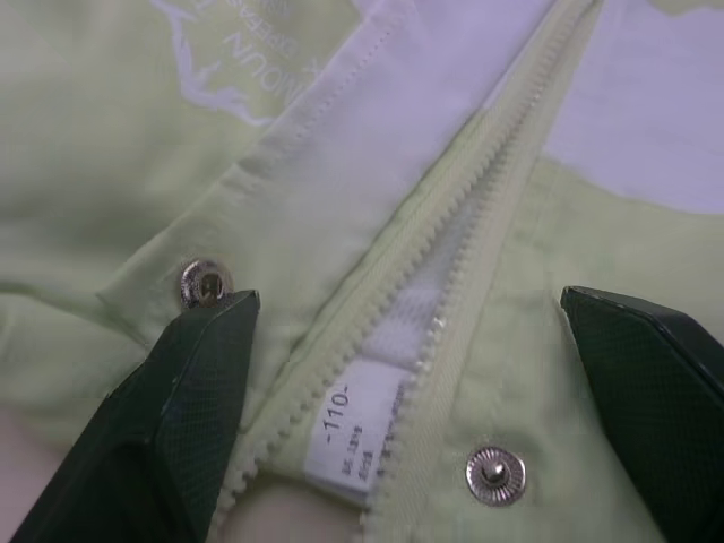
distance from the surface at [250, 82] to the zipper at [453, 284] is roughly 3 in
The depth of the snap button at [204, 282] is 4 in.
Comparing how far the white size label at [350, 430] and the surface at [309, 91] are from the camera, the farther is the surface at [309, 91].
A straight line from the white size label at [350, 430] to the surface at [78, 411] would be 2 in long.
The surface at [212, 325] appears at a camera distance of 3 in.
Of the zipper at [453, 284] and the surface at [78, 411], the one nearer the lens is the surface at [78, 411].
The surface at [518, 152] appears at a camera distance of 5 in.
